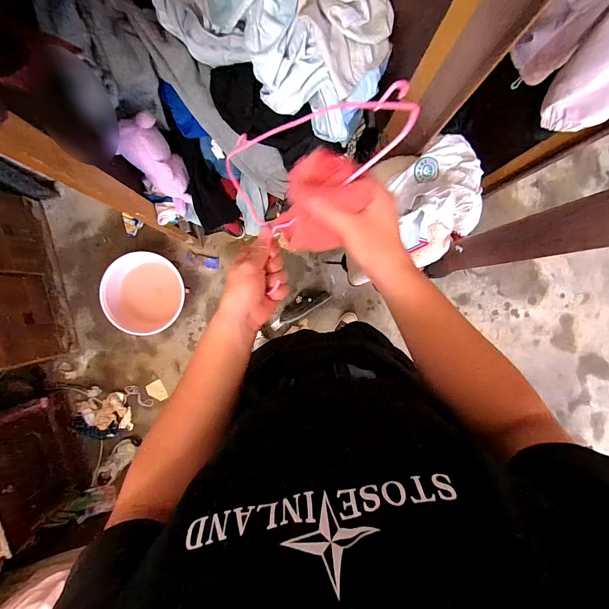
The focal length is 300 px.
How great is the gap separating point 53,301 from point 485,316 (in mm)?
2032

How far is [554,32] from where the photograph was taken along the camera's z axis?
1.946 ft

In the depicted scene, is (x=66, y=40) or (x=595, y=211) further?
(x=66, y=40)

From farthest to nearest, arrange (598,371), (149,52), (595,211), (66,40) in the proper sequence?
1. (598,371)
2. (149,52)
3. (66,40)
4. (595,211)

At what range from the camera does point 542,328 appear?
1.455m

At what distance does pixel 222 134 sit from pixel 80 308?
116.9 centimetres

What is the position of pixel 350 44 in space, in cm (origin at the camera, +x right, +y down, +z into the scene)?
(10.0, -56.7, 65.2)

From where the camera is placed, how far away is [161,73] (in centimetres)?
72.9

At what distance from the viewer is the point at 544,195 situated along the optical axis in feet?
4.877

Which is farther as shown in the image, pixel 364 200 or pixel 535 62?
pixel 535 62

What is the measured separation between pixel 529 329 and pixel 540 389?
30.9 centimetres

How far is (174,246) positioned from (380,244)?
129.3cm

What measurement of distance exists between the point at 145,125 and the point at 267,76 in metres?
0.347

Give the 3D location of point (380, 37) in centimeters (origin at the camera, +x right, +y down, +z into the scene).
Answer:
(16.8, -58.9, 66.0)

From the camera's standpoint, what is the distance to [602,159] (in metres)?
1.426

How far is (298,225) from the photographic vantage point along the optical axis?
360 millimetres

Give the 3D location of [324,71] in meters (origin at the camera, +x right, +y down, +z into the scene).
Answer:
(0.042, -0.502, 0.644)

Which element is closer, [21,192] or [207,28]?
[207,28]

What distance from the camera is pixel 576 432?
1460 mm

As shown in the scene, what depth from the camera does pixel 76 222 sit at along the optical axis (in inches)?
55.77

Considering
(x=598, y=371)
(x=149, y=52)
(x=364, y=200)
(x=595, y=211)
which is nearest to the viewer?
(x=364, y=200)

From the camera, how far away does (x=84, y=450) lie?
140.9 centimetres

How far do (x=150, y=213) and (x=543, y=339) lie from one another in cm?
178.2
